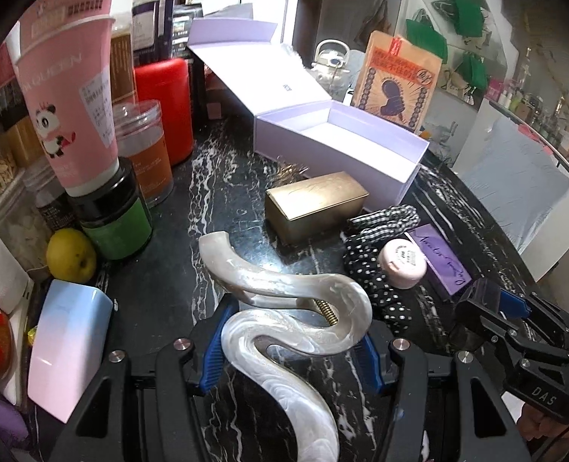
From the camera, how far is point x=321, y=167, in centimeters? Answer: About 28.0 centimeters.
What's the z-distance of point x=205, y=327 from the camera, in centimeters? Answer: About 8.6 centimeters.
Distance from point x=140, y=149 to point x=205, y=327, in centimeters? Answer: About 19.4 centimeters.
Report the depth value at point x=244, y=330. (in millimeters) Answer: About 83 millimeters.
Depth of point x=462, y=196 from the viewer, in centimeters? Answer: About 34.5 centimeters.
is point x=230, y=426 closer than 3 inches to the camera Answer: No.
